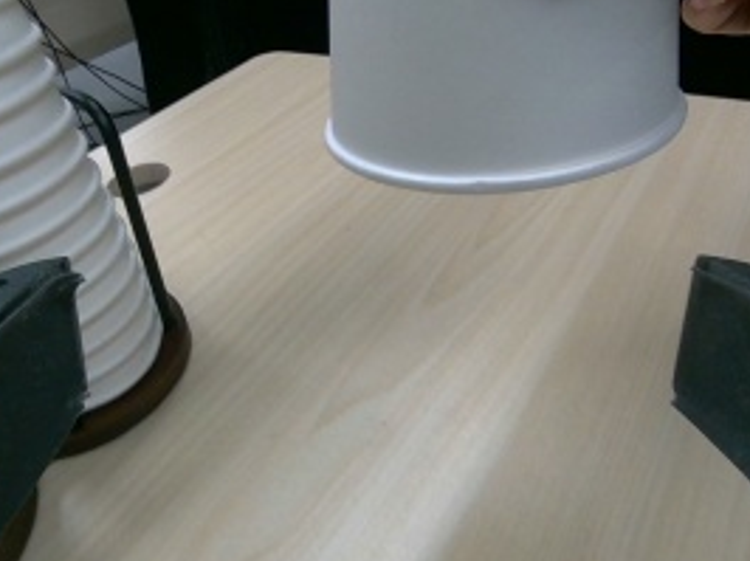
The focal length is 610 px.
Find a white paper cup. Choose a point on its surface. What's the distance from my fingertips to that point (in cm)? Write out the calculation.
Where the fingertips would meet: at (382, 272), depth ≈ 11.4 cm
White paper cup: at (506, 54), depth ≈ 11.2 cm
Forward = object depth − fingertip depth = 11.2 − 11.4 = -0.2 cm
Right of the fingertips ≈ 2.3 cm
Down from the fingertips ≈ -4.0 cm
Distance = √(forward² + right² + down²) = √((-0.2)² + 2.3² + (-4.0)²) = 4.6 cm
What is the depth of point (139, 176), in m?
0.458
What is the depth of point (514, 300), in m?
0.295
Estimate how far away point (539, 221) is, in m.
0.341
